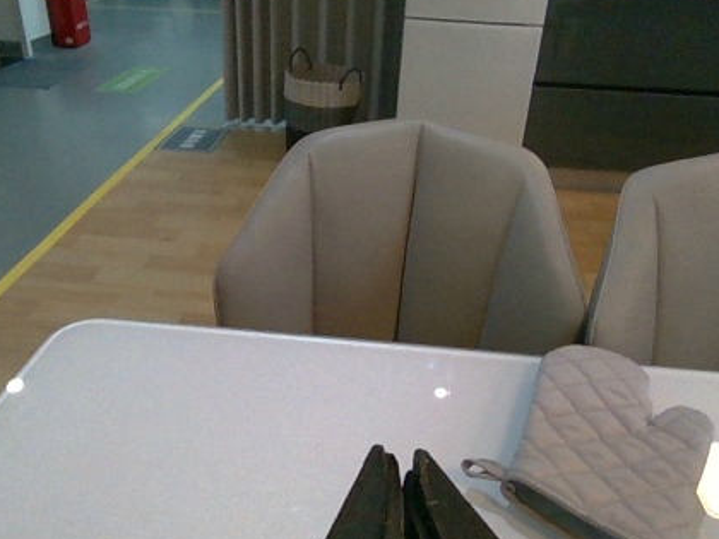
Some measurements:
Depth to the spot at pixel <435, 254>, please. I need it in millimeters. About 859 mm from the camera.
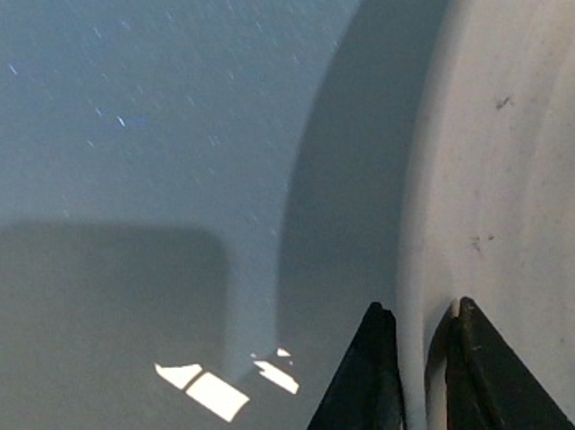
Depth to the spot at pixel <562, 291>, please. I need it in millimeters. About 102 mm from the camera.
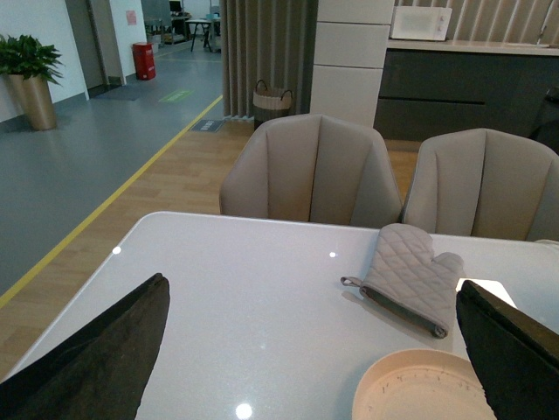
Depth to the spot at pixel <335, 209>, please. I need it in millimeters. About 891 mm from the camera.
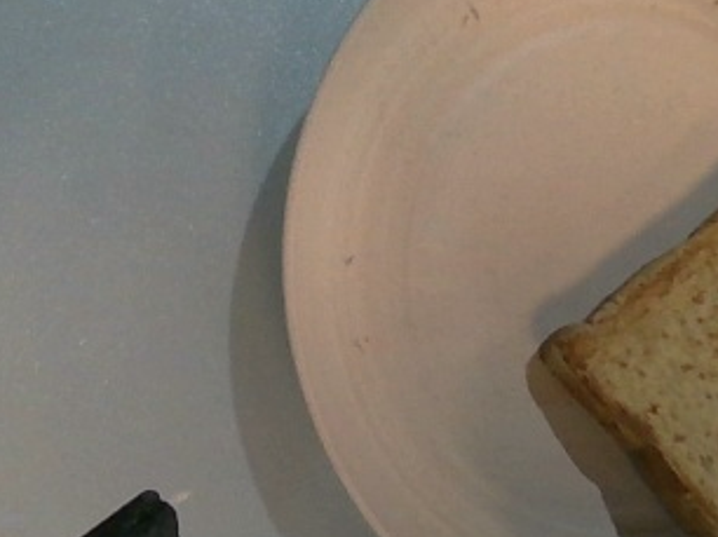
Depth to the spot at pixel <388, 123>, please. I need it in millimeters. About 257 mm from the camera.
